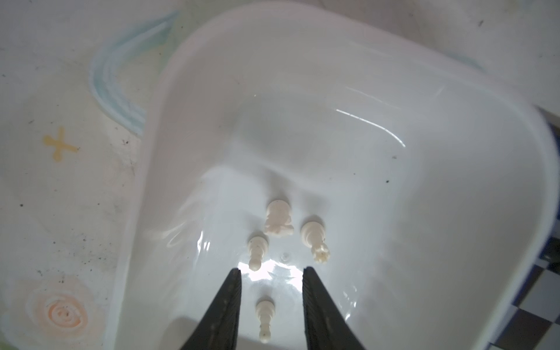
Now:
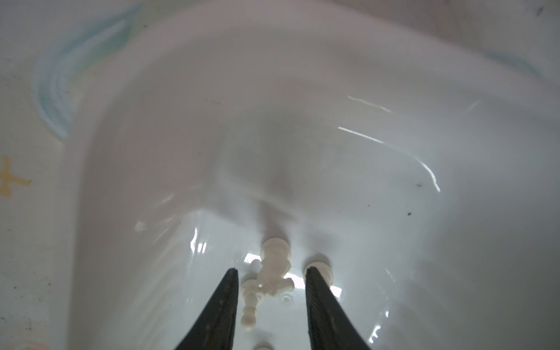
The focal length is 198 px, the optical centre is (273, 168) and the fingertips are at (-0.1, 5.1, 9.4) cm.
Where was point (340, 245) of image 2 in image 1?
[331, 207]
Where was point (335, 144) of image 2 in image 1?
[328, 122]
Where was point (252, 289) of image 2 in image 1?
[258, 243]
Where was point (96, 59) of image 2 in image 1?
[141, 51]
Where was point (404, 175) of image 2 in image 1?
[383, 148]
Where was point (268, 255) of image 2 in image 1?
[272, 214]
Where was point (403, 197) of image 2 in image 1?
[382, 166]
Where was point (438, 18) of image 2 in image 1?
[405, 26]
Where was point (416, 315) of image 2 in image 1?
[393, 264]
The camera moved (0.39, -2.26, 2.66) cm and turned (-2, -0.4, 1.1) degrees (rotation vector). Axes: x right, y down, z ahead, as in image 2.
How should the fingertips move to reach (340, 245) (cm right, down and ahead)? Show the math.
Same point in image 1: (331, 207)
Lens distortion: small
Without the rotation = (331, 207) rotated by (2, 0.4, -1.1) degrees = (333, 199)
Parallax in y = 199 - 245 = -46 px
Pixels from centre = 199 - 168 = 31 px
Depth = (focal length · move down - pixels from centre · move ahead) / parallax = (198 · (-2.26) - 31 · 2.66) / (-46) = (-447.48 - 82.46) / (-46) = -529.94 / (-46) = 11.5 cm
Right of the camera ≈ 3.9 cm
Down from the camera ≈ 4.2 cm
From the fingertips = (right, down, depth) - fingertips = (3.9, 4.2, 11.5) - (-0.1, 5.1, 9.4) = (4.0, -0.9, 2.1) cm
Between the fingers? no
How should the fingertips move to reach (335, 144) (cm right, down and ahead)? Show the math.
Same point in image 1: (328, 122)
Lens distortion: small, but non-square pixels can throw off triangulation
Estimated depth ≈ 10.4 cm
Right of the camera = (x - centre x) · depth / focal length = (335 - 273) · 10.4 / 198 = 3.3 cm
Down from the camera = (y - centre y) · depth / focal length = (144 - 168) · 10.4 / 198 = -1.3 cm
From the fingertips = (right, down, depth) - fingertips = (3.3, -1.3, 10.4) - (-0.1, 5.1, 9.4) = (3.4, -6.4, 1.0) cm
Between the fingers? no
